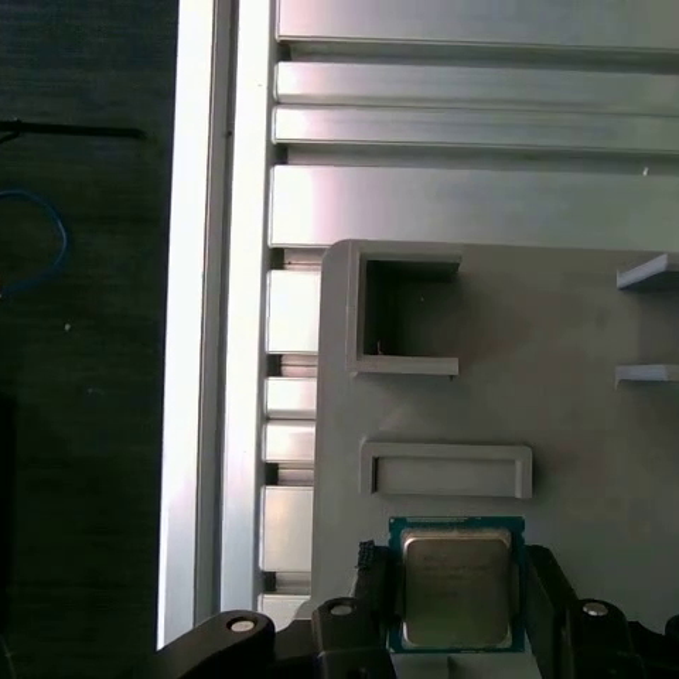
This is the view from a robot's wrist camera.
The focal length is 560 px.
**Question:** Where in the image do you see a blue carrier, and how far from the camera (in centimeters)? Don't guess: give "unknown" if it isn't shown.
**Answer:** unknown

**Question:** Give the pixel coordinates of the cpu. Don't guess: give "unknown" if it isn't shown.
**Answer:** 457,582

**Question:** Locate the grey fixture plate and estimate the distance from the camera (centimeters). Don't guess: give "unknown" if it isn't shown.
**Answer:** 608,451, 20.1 cm

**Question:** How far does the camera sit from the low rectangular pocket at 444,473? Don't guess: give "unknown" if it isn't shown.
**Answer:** It's about 19.0 cm away.

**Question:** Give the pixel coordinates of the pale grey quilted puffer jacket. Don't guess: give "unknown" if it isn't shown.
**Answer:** unknown

